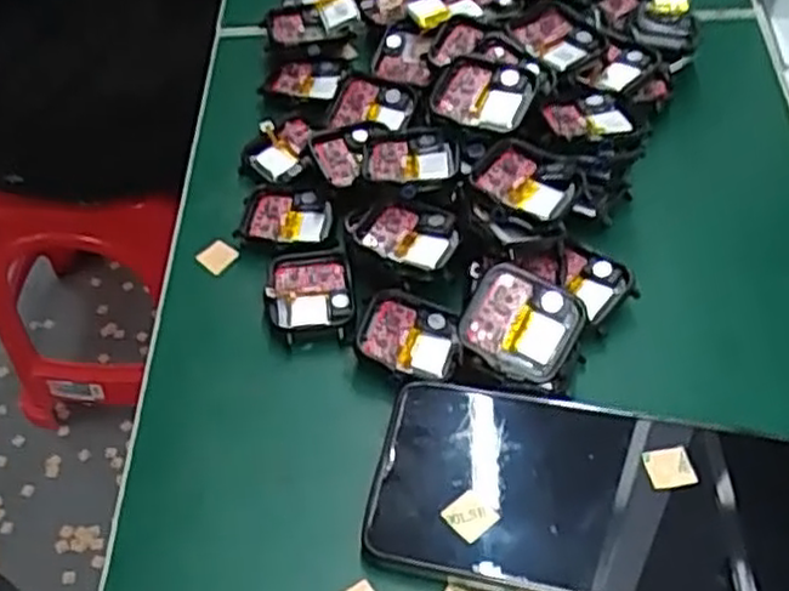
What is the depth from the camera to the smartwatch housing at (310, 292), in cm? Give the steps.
Edge pixels: (308, 253), (308, 341)
Physical size across the view ≈ 3.9 cm
Apparent size = 341 - 253 = 88 px
Focal length ≈ 850 px
Depth = focal length × physical size / apparent size = 850 × 3.9 / 88 = 37.7 cm
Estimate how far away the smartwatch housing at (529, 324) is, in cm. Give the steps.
Edge pixels: (468, 302), (572, 353)
Physical size across the view ≈ 4.5 cm
Apparent size = √((572 - 468)² + (353 - 302)²) = 116 px
Depth = focal length × physical size / apparent size = 850 × 4.5 / 116 = 33.0 cm
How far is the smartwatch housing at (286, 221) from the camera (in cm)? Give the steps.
Edge pixels: (243, 216), (334, 219)
Physical size across the view ≈ 4.3 cm
Apparent size = √((334 - 243)² + (219 - 216)²) = 91 px
Depth = focal length × physical size / apparent size = 850 × 4.3 / 91 = 40.2 cm
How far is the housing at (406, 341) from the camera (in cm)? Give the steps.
Edge pixels: (354, 338), (458, 338)
Physical size across the view ≈ 4.3 cm
Apparent size = 458 - 354 = 104 px
Depth = focal length × physical size / apparent size = 850 × 4.3 / 104 = 35.1 cm
